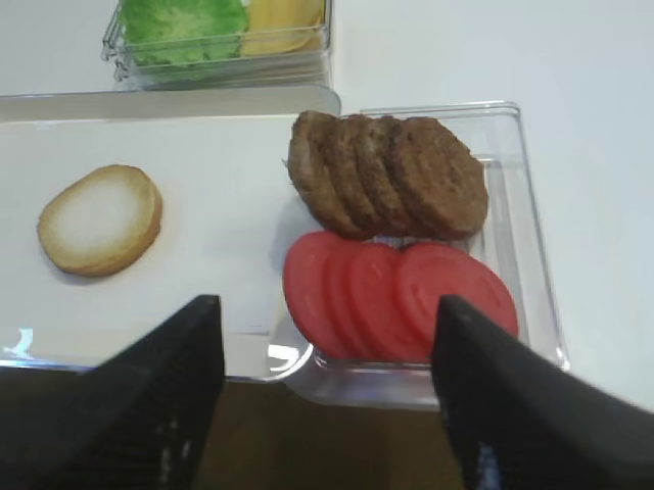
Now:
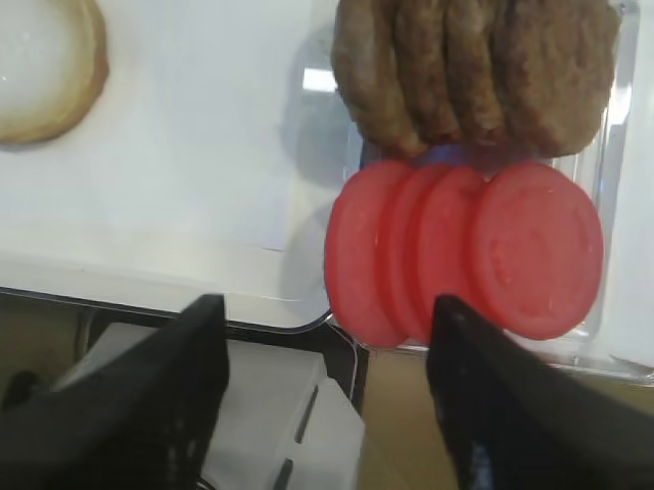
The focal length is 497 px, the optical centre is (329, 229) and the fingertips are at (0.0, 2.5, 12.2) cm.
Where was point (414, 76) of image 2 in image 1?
[339, 177]
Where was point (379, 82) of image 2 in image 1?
[315, 174]
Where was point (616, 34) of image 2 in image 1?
[483, 174]
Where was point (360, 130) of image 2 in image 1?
[309, 209]
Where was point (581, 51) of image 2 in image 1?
[454, 175]
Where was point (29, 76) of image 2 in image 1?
[108, 229]
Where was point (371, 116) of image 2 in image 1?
[312, 194]
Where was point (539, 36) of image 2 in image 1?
[410, 153]
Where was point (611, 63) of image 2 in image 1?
[483, 188]
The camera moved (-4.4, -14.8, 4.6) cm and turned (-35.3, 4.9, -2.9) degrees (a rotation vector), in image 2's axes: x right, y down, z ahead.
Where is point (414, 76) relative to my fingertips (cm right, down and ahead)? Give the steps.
Match in image 1: (339, 177)
Lens distortion: small
Corrected for the turn = (339, 177) rotated by (35.3, -4.9, 2.9) degrees = (304, -208)
Shift in y = -208 - 76 = -284 px
Pixels from centre = -208 - 229 = -437 px
Depth = (focal length * move down - pixels from centre * move ahead) / shift = (497 * (-14.8) - (-437) * 4.6) / (-284) = (-7355.6 - (-2010.2)) / (-284) = -5345.4 / (-284) = 18.8 cm
Right of the camera = (x - centre x) * depth / focal length = (414 - 329) * 18.8 / 497 = 3.2 cm
Down from the camera = (y - centre y) * depth / focal length = (76 - 229) * 18.8 / 497 = -5.8 cm
Offset = (right, down, depth) - fingertips = (3.2, -5.8, 18.8) - (0.0, 2.5, 12.2) = (3.2, -8.3, 6.6) cm
Between the fingers? no
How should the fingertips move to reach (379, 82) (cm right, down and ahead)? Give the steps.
Match in image 1: (315, 174)
Lens distortion: small
Corrected for the turn = (315, 174) rotated by (35.3, -4.9, 2.9) degrees = (272, -217)
Shift in y = -217 - 82 = -299 px
Pixels from centre = -217 - 229 = -446 px
Depth = (focal length * move down - pixels from centre * move ahead) / shift = (497 * (-14.8) - (-446) * 4.6) / (-299) = (-7355.6 - (-2051.6)) / (-299) = -5304 / (-299) = 17.7 cm
Right of the camera = (x - centre x) * depth / focal length = (379 - 329) * 17.7 / 497 = 1.8 cm
Down from the camera = (y - centre y) * depth / focal length = (82 - 229) * 17.7 / 497 = -5.2 cm
Offset = (right, down, depth) - fingertips = (1.8, -5.2, 17.7) - (0.0, 2.5, 12.2) = (1.8, -7.7, 5.5) cm
Between the fingers? no
